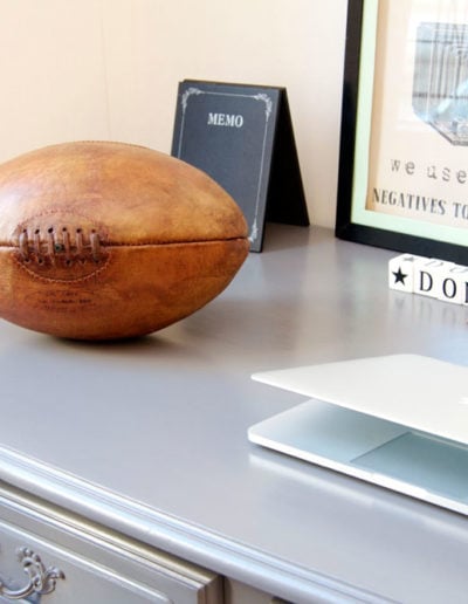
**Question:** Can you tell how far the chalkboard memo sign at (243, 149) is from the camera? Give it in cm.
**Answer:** 183.7 centimetres

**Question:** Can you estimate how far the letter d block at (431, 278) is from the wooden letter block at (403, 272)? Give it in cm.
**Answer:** 3.5 centimetres

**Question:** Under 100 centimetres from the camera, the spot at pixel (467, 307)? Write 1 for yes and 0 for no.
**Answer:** 0

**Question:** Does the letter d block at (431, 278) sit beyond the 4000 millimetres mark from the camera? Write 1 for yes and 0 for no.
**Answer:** 0

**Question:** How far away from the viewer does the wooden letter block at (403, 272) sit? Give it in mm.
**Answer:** 1651 millimetres

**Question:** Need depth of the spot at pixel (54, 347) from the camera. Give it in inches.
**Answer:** 59.9 inches

